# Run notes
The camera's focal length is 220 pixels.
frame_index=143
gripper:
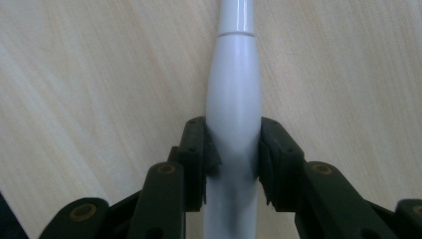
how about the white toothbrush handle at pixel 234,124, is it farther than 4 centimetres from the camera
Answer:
yes
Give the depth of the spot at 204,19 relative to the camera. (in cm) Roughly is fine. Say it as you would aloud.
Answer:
eleven centimetres
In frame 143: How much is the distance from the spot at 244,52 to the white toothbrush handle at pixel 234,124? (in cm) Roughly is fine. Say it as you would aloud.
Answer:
three centimetres
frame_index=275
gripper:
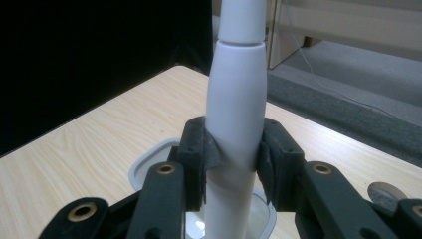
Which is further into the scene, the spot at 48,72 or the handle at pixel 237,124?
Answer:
the spot at 48,72
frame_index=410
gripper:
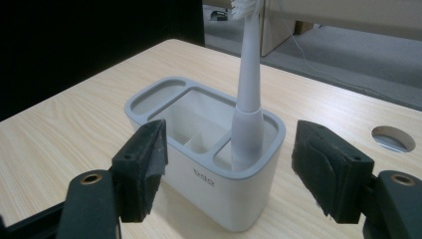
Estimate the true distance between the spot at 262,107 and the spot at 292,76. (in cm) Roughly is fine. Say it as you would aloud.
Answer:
twelve centimetres
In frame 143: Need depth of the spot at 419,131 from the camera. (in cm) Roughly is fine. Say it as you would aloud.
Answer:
twelve centimetres
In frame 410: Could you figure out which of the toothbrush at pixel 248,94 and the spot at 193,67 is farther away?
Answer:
the spot at 193,67
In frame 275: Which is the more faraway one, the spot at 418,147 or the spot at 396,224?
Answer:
the spot at 418,147
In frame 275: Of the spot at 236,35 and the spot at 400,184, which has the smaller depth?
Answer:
the spot at 236,35
